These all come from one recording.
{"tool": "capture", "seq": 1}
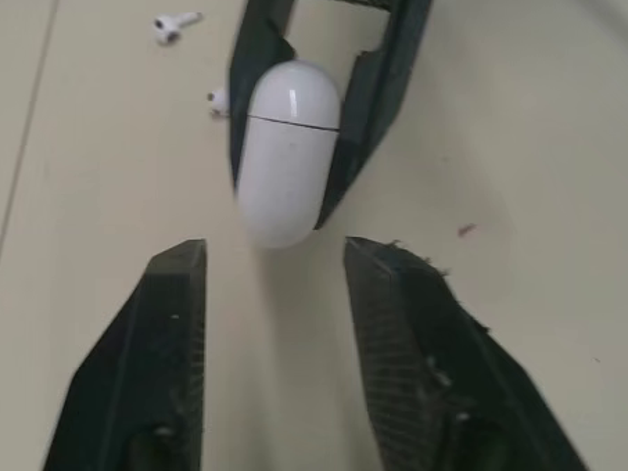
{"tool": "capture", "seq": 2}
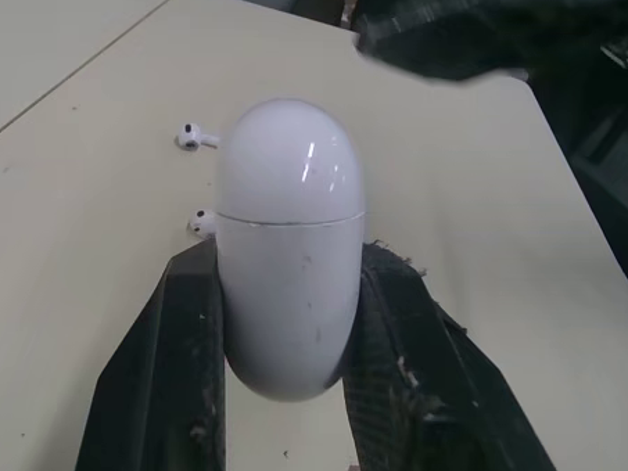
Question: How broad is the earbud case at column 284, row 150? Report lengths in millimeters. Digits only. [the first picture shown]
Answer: 21

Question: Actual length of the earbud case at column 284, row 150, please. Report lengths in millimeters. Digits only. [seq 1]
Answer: 46

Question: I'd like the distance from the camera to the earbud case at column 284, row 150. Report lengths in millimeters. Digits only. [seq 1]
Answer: 127

